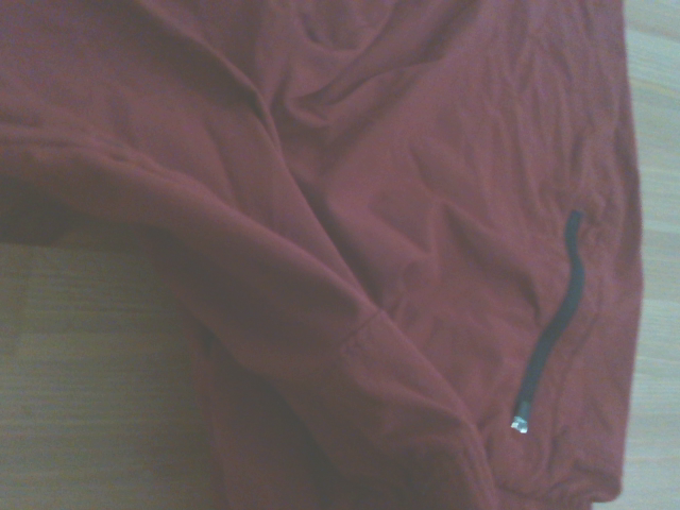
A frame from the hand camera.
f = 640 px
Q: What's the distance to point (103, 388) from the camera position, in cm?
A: 26 centimetres.
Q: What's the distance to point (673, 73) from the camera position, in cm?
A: 46 centimetres.
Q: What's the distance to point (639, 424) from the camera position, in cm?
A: 35 centimetres.
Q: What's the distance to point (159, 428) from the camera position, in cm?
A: 26 centimetres.
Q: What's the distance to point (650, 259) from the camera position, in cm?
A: 39 centimetres.
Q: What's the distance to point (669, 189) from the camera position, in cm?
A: 42 centimetres.
